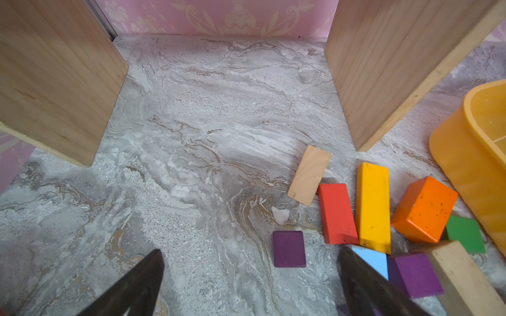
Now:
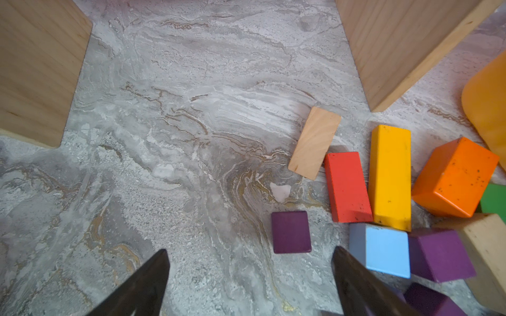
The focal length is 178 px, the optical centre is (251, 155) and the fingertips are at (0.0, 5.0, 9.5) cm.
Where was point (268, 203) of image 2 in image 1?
[270, 224]
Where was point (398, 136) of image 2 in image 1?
[378, 173]
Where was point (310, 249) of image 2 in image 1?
[305, 266]
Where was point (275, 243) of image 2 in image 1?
[275, 259]
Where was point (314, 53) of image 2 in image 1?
[310, 101]
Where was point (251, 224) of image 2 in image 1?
[254, 243]
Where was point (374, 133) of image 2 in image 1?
[359, 168]
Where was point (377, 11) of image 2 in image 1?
[358, 76]
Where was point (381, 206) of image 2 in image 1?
[365, 230]
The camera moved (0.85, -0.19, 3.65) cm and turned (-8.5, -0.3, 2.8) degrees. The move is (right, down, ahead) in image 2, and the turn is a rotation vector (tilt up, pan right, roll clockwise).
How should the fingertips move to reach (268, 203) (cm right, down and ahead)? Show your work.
Match in image 1: (270, 224)
Lens distortion: small
With the camera's turn undone = (270, 224) rotated by (8.5, 0.3, -2.8) degrees = (273, 194)
Parallax in y = 194 - 203 = -9 px, too small to triangulate
Depth ≈ 17.8 cm
Right of the camera ≈ 1.8 cm
Down from the camera ≈ 4.5 cm
From the fingertips = (right, down, depth) - fingertips = (1.8, 4.5, 17.8) - (0.0, 5.0, 9.5) = (1.8, -0.5, 8.3) cm
Between the fingers? no
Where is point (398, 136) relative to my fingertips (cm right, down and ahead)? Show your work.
Match in image 1: (378, 173)
Lens distortion: small
With the camera's turn undone = (378, 173) rotated by (8.5, 0.3, -2.8) degrees = (379, 140)
Parallax in x = 379 - 398 = -19 px
Pixels from centre = 379 - 251 = 128 px
Depth = (focal length * move right - pixels from centre * move ahead) / parallax = (178 * 0.85 - 128 * 3.65) / (-19) = (151.3 - 467.2) / (-19) = -315.9 / (-19) = 16.6 cm
Right of the camera ≈ 13.8 cm
Down from the camera ≈ -1.6 cm
From the fingertips = (right, down, depth) - fingertips = (13.8, -1.6, 16.6) - (0.0, 5.0, 9.5) = (13.8, -6.6, 7.1) cm
Between the fingers? no
